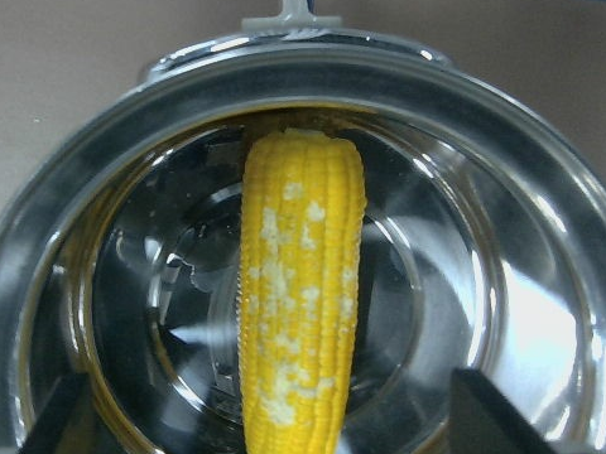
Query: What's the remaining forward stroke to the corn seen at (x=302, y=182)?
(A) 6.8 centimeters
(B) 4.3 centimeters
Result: A
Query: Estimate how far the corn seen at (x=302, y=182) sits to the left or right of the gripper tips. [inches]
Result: 0.7 inches to the right
